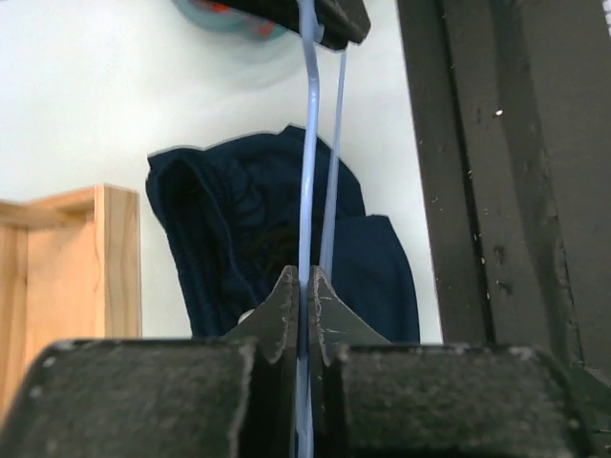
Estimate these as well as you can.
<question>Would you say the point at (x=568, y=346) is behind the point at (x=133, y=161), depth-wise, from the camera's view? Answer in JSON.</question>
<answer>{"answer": false}</answer>
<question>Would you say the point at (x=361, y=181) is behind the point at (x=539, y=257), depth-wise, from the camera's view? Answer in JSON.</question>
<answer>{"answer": true}</answer>
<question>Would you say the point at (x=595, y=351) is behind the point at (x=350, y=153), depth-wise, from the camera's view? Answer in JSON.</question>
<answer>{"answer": false}</answer>
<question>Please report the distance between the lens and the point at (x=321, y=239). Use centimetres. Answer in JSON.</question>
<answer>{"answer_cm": 33.5}</answer>
